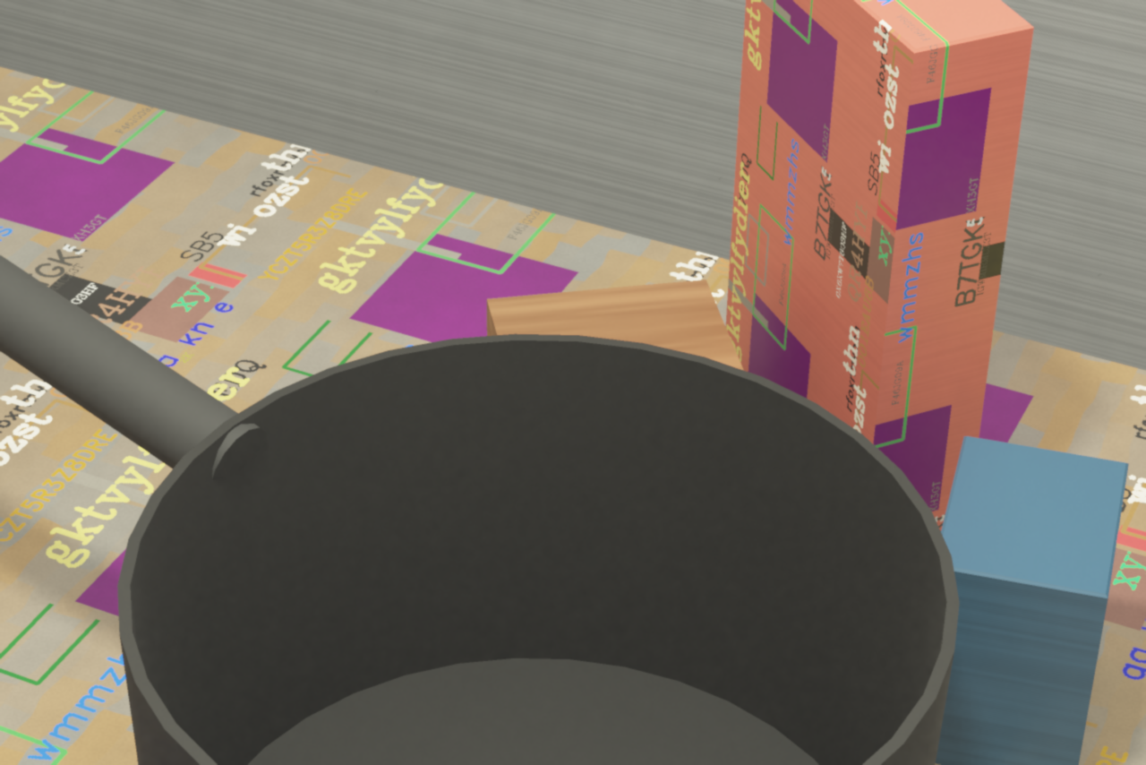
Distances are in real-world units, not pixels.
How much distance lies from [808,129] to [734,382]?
0.11 m

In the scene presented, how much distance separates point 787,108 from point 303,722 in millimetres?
228

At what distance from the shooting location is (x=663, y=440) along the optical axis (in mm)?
722

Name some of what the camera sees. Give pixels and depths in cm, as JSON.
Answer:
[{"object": "box", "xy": [877, 213], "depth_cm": 74.6}]

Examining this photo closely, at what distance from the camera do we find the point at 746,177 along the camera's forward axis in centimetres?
82.1

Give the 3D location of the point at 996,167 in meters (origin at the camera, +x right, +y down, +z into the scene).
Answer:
(0.119, -0.060, 0.742)

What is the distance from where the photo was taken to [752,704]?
2.472 feet

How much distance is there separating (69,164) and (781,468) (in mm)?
401

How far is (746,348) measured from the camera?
0.85m

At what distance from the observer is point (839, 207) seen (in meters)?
0.77

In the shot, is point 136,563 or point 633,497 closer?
point 136,563

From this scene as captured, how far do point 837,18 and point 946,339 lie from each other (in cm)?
10.0

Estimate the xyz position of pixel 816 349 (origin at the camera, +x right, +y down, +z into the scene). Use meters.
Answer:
(0.074, -0.010, 0.803)

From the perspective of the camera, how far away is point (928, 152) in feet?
2.39

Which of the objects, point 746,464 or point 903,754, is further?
point 746,464

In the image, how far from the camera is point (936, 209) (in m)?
0.74

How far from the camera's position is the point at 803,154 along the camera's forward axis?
78.1 centimetres
